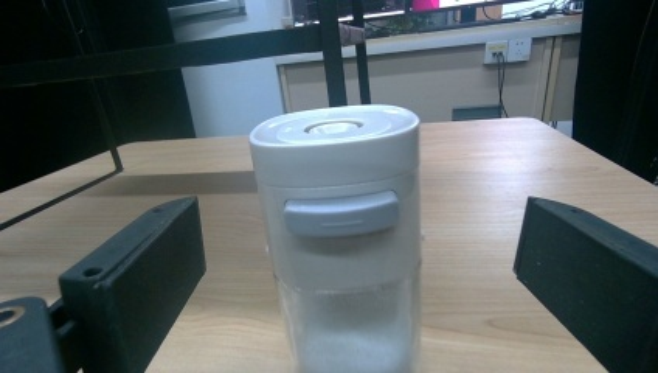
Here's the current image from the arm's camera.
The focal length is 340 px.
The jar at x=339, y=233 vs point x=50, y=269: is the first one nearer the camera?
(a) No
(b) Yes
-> b
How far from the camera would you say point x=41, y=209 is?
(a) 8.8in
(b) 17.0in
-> b
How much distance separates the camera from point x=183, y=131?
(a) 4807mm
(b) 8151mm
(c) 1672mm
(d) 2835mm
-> c
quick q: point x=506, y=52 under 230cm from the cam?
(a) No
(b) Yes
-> b
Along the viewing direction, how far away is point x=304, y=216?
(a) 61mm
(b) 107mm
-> b
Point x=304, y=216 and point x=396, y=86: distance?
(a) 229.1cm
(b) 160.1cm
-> b
